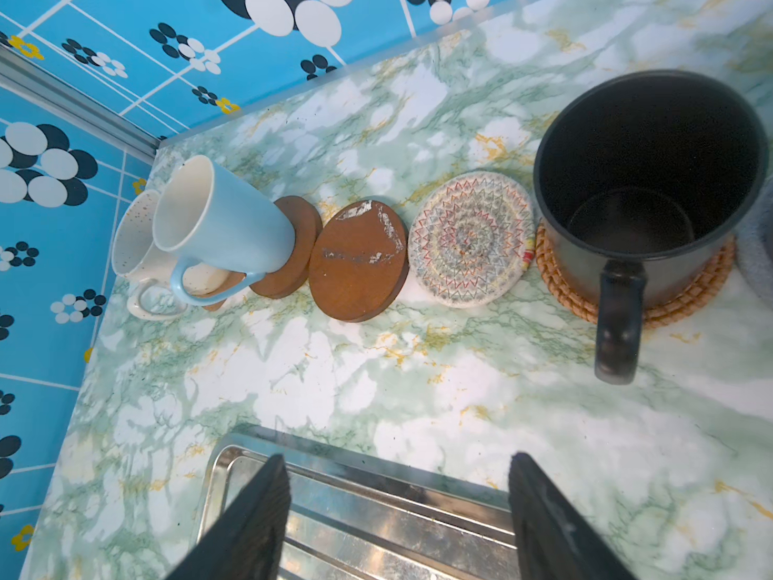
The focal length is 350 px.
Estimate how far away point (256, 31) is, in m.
0.444
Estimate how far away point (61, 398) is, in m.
0.584
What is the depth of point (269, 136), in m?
0.475
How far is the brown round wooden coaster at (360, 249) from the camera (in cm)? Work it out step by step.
True size ≈ 10.9 cm
Edges: (358, 201), (358, 321)
Size in the image = 321 - 201 = 120 px
Depth = focal length × true size / size in the image = 350 × 10.9 / 120 = 31.8 cm
